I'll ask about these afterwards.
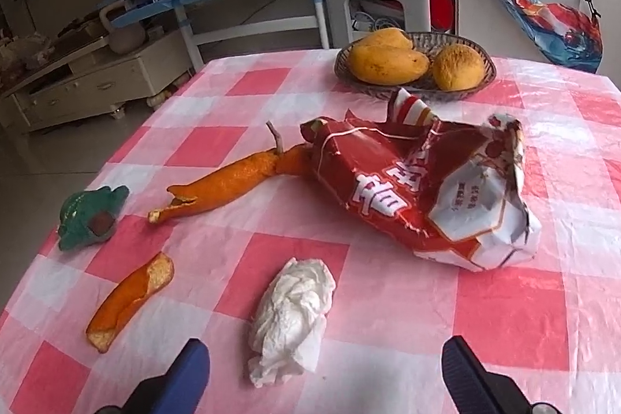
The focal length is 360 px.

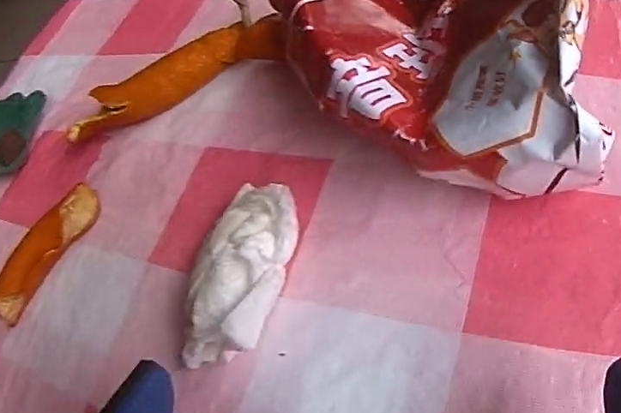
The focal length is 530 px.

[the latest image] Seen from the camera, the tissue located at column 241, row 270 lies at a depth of 14.7 cm.
